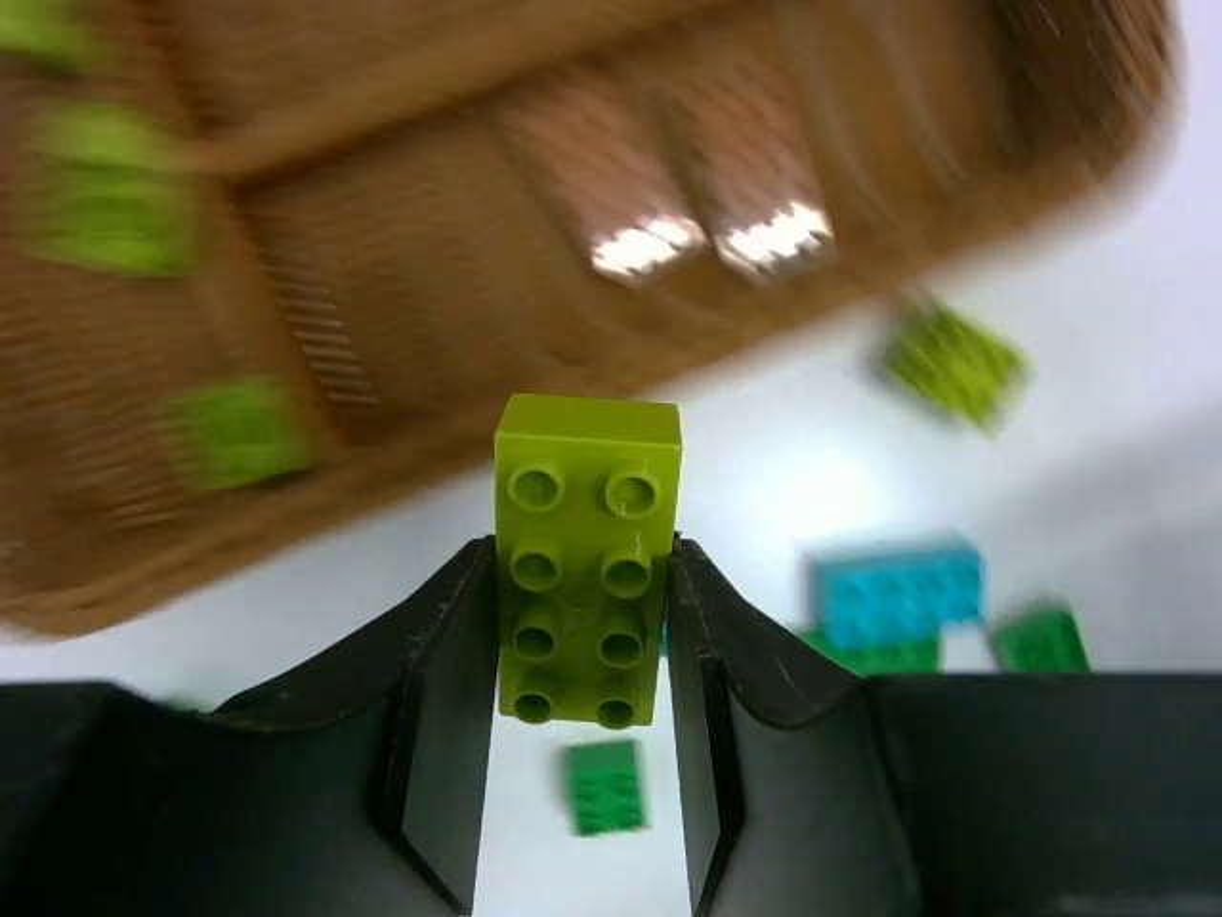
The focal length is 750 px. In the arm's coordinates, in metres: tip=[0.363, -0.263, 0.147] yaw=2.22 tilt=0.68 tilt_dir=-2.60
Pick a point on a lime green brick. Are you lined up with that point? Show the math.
Lime green brick: pixel (587, 467)
Where the gripper would land if it went straight down: (584, 552)
Offset right in the picture ~ 0.000 m
Offset up in the picture ~ 0.021 m
Picture right, in the arm's axes = (cos(yaw), sin(yaw)) = (cos(2.22), sin(2.22)) = (-0.605, 0.797)
Picture up, in the arm's axes = (-sin(yaw), cos(yaw)) = (-0.797, -0.605)
Move = offset right * picture right + offset up * picture up = 0.000 * (-0.605, 0.797) + 0.021 * (-0.797, -0.605) = (-0.017, -0.013) m
Goal = tip + move = (0.363, -0.263) + (-0.017, -0.013) = (0.346, -0.276) m
Length of the move = sqrt((-0.017)**2 + (-0.013)**2) = 0.021 m
Lined up (within 0.02 m)? 0.021 >= 0.02, so no
